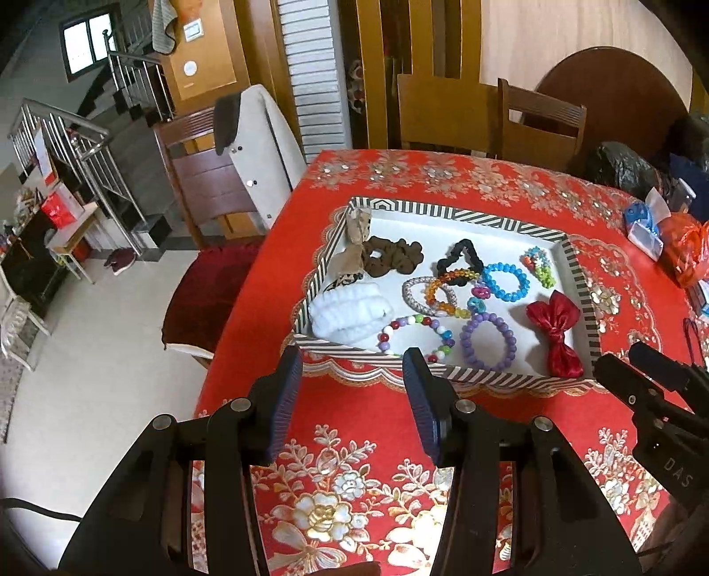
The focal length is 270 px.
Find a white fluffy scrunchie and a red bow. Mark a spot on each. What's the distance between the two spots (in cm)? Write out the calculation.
White fluffy scrunchie: at (345, 314), depth ≈ 25.0 cm
Red bow: at (555, 317), depth ≈ 24.2 cm
Gap across the image ≈ 23.1 cm
Depth gap = 25.0 - 24.2 = 0.8 cm
Total distance = sqrt(gap across the image^2 + depth gap^2) = sqrt(23.1^2 + 0.8^2) = 23.1 cm
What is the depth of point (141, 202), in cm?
158.9
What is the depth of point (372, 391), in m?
0.244
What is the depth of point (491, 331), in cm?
26.6
